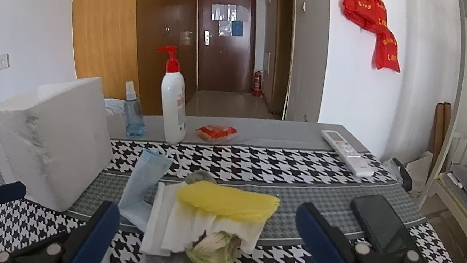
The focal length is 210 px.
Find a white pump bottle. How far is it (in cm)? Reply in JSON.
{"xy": [173, 103], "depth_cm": 41.1}
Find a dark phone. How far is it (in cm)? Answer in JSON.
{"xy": [381, 224], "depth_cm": 21.0}
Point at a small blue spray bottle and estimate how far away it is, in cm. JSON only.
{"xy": [134, 116], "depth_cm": 46.6}
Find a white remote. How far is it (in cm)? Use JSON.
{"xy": [348, 152], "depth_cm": 37.7}
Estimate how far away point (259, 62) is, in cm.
361.4
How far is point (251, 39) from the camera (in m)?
3.449
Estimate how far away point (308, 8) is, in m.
1.318
